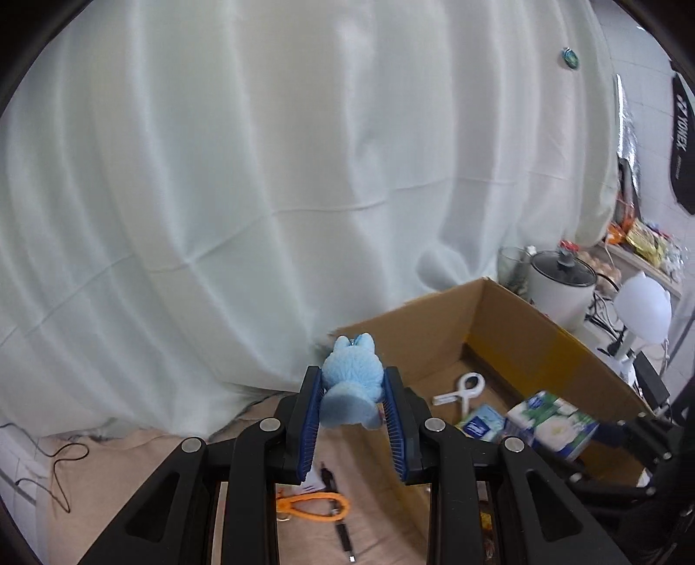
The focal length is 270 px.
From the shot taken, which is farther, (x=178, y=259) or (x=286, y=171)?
(x=286, y=171)

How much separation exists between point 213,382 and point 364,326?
0.284 meters

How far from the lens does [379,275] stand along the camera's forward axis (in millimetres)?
354

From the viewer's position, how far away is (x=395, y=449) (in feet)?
0.261

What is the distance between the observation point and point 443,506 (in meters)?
0.048

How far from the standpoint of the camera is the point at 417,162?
323 millimetres

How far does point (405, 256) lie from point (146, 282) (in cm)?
38.7

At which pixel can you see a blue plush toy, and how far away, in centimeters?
[352, 378], 11.1 centimeters

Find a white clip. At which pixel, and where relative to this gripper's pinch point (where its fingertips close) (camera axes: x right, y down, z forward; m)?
(467, 387), offset (0.188, 0.100, 0.261)

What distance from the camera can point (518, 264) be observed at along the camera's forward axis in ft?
1.826

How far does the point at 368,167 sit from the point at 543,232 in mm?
565

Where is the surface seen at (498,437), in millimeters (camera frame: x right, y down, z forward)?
(192, 174, 281)

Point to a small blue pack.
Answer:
[480, 424]

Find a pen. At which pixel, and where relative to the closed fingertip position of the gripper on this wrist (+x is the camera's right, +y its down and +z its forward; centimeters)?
(343,528), offset (-1.0, 23.7, 10.9)

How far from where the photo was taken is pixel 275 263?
11.97 inches

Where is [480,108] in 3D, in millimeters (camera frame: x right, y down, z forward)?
(198, -305, 294)

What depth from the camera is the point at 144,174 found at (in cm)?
16.4

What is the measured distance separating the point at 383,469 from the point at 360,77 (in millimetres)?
468

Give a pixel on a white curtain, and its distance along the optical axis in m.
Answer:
(261, 174), 0.249 m

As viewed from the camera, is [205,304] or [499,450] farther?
[205,304]

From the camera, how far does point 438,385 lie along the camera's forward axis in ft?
1.341

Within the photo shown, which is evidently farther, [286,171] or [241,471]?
[286,171]
